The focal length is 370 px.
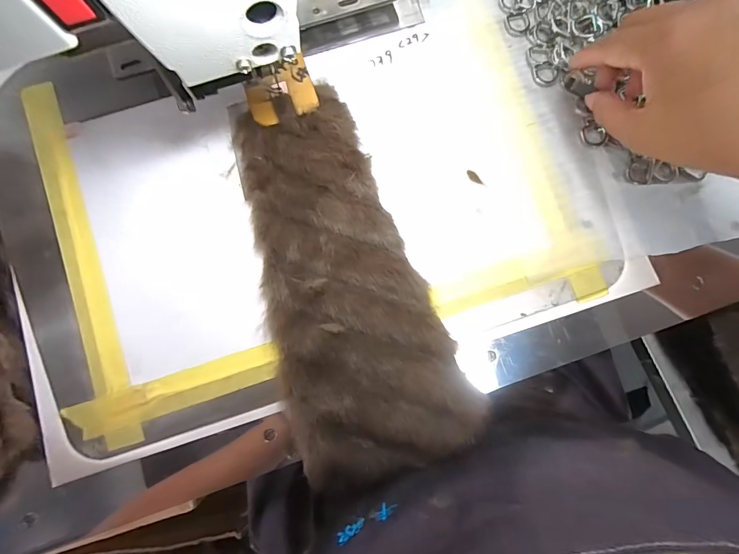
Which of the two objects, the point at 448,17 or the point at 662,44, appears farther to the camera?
the point at 448,17

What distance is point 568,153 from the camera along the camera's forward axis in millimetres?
280

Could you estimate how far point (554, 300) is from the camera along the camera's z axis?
10.41 inches

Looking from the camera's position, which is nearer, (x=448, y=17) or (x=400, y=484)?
(x=400, y=484)

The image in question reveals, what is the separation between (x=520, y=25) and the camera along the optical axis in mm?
293

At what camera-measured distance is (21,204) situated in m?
0.266

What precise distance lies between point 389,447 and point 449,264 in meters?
0.129

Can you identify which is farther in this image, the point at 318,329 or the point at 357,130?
the point at 357,130

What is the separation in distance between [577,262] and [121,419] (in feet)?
1.087

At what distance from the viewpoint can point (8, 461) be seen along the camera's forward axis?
23.1 centimetres

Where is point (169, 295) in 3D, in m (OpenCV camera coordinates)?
(-0.140, 0.013, 0.261)

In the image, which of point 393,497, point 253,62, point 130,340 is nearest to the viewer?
point 253,62

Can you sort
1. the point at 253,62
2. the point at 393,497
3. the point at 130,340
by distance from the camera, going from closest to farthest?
the point at 253,62
the point at 393,497
the point at 130,340

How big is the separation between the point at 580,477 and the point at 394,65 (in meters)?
0.297

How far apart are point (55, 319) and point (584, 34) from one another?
443 mm

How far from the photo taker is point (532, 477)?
0.193 m

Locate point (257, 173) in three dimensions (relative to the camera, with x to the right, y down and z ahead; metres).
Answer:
(-0.078, -0.073, 0.262)

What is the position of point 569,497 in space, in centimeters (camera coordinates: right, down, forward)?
(9.1, 10.1, 17.0)

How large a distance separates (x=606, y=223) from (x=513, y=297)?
0.293ft

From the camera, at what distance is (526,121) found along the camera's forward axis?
28.4cm

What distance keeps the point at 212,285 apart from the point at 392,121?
18.1 cm

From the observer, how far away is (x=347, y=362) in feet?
0.785

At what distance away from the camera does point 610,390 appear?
432mm
